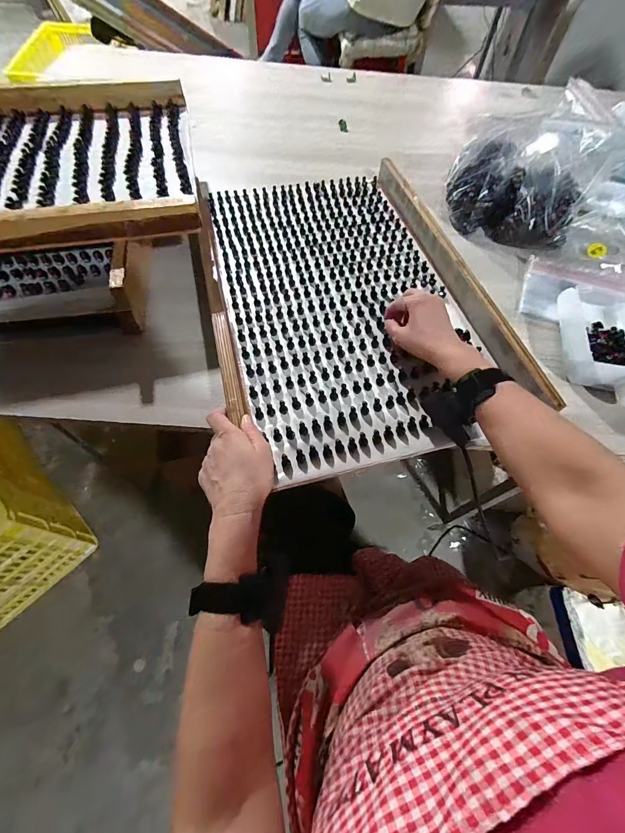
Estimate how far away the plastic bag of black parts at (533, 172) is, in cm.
59.9
